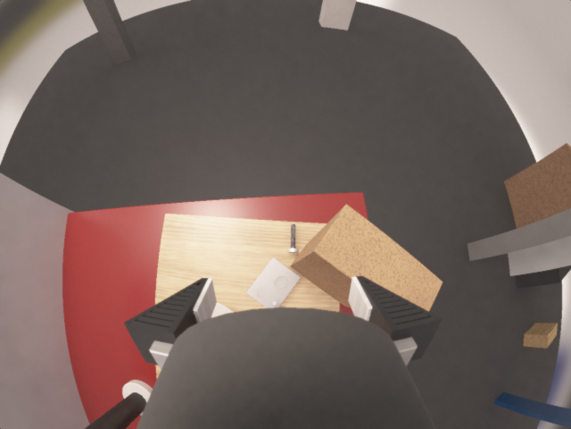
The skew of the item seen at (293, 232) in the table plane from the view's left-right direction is 89 degrees.
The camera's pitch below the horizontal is 73 degrees.
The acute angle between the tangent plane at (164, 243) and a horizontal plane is 1 degree.
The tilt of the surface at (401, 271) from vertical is 90 degrees.
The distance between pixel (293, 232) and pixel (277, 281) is 9.3 cm.
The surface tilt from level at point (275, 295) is 1 degree.
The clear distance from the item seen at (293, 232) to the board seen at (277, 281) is 2.3 cm.
